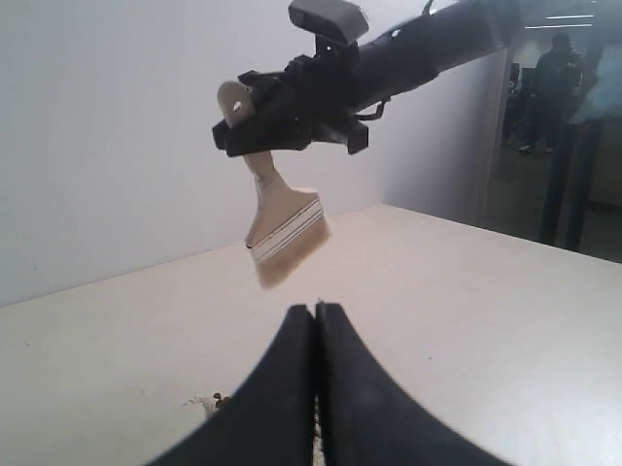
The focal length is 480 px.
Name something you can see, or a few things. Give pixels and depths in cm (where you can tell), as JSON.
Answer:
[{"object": "brush", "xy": [283, 224], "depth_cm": 41.9}, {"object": "person", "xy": [558, 69]}]

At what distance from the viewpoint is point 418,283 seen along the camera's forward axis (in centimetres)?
69.9

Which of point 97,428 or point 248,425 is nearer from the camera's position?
point 248,425

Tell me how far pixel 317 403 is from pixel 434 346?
47.2 cm

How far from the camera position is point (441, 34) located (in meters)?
0.384

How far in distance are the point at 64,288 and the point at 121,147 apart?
0.216m

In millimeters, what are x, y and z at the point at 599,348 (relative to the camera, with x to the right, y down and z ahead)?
(322, 152, 537)

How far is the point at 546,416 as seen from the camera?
16.99 inches

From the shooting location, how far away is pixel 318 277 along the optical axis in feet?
2.370

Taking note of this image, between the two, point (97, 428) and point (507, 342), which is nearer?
point (97, 428)

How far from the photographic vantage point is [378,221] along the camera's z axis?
98.8 centimetres

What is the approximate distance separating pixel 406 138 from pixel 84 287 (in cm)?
73.0

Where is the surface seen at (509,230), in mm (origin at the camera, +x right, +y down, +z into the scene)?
(593, 57, 1425)

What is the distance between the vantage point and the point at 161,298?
2.158ft

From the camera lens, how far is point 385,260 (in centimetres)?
78.6

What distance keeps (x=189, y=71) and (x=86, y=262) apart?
31.6 centimetres

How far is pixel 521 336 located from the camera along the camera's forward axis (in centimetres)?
56.0

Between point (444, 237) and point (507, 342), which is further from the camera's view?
point (444, 237)
